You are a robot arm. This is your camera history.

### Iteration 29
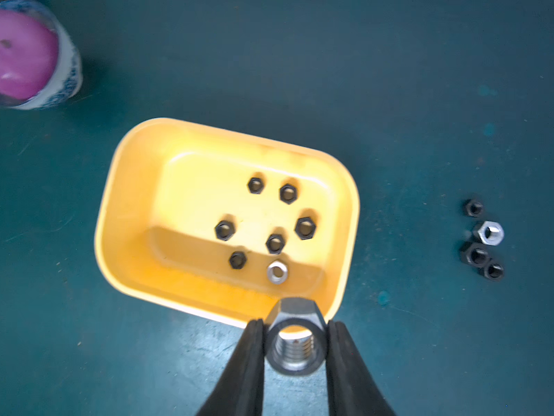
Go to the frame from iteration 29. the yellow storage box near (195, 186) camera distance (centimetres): 30

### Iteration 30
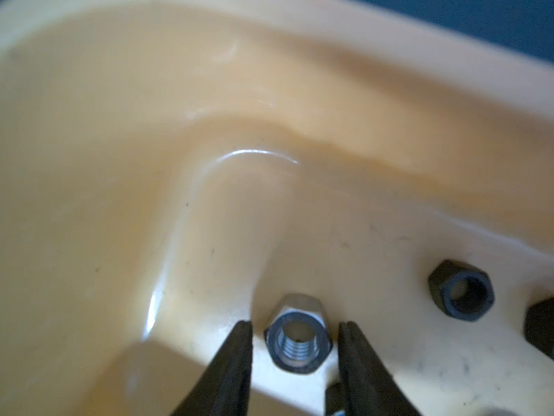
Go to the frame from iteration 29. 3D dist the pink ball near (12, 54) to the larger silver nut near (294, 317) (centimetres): 37
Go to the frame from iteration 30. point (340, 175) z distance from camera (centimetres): 9
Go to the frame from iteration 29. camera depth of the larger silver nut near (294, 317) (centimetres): 9
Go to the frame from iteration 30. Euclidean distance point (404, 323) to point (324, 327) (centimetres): 4
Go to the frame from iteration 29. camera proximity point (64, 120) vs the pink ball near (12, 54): pink ball near (12, 54)
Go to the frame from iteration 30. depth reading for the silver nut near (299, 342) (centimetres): 10
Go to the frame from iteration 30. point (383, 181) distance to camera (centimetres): 9
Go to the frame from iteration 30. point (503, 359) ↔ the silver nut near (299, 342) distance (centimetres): 8
